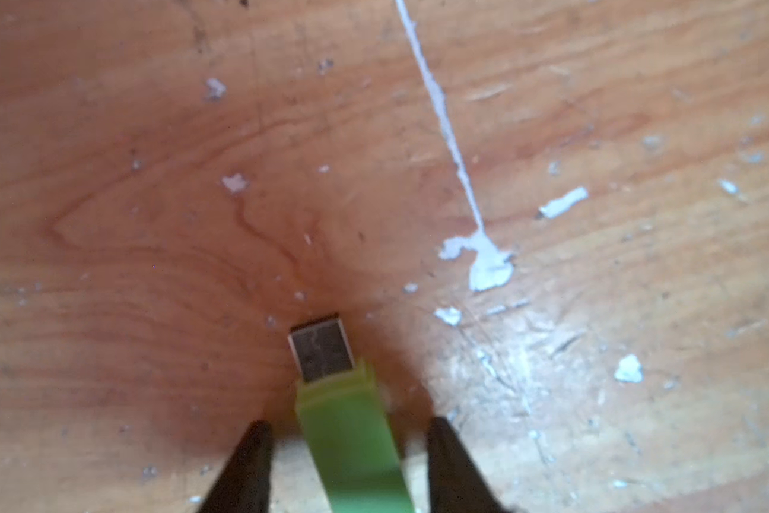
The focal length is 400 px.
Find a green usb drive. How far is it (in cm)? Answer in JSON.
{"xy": [340, 411], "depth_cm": 8.2}
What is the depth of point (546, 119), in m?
0.081
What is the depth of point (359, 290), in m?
0.087
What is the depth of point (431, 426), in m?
0.088
